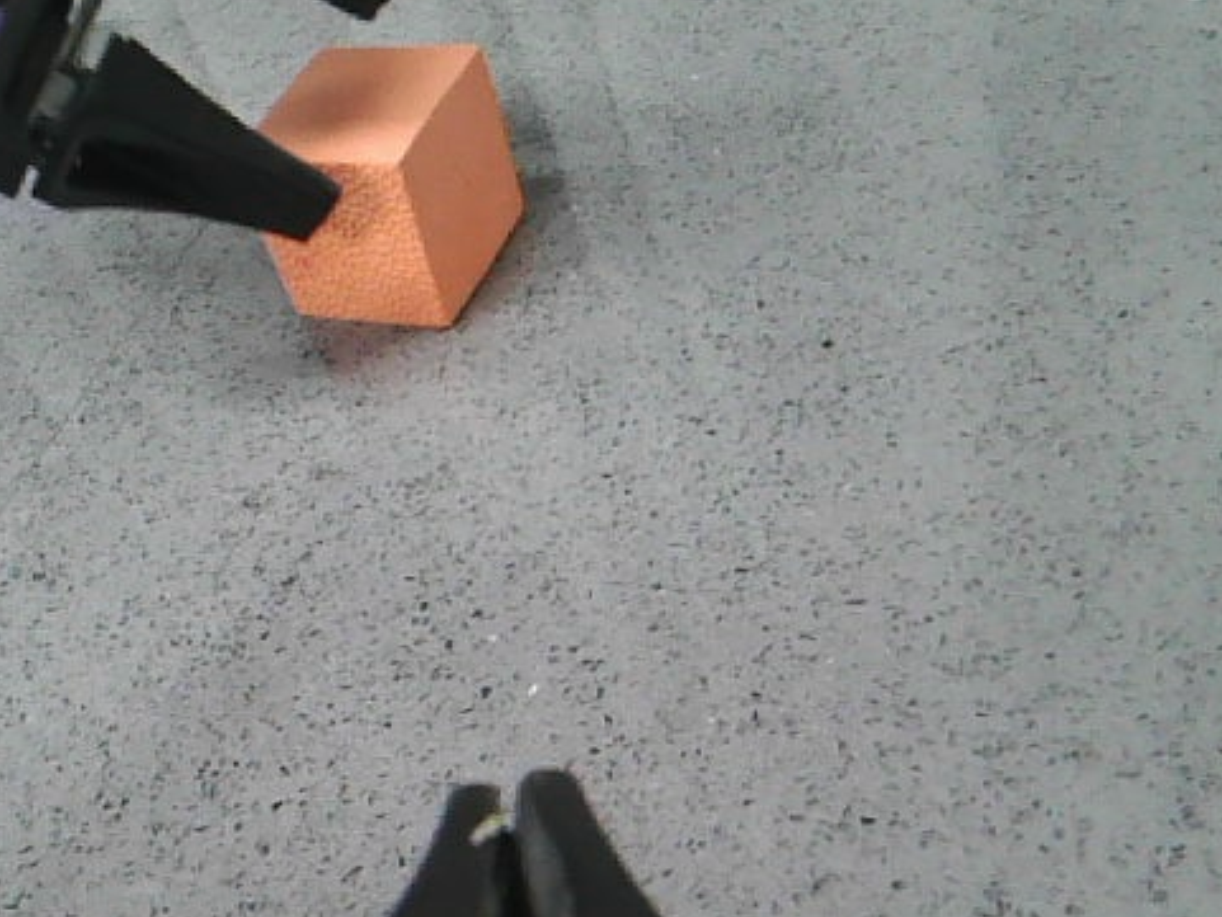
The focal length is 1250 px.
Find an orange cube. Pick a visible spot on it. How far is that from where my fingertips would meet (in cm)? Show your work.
Where the fingertips would meet: at (539, 875), depth ≈ 11.7 cm
Orange cube: at (400, 123), depth ≈ 36.1 cm
Forward = object depth - fingertip depth = 36.1 - 11.7 = 24.4 cm
Right of the fingertips ≈ -3.4 cm
Down from the fingertips ≈ -14.9 cm
Distance = sqrt(forward^2 + right^2 + down^2) = sqrt(24.4^2 + (-3.4)^2 + (-14.9)^2) = 28.8 cm
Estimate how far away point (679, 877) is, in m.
0.255
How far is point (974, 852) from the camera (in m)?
0.244
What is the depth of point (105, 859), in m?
0.290
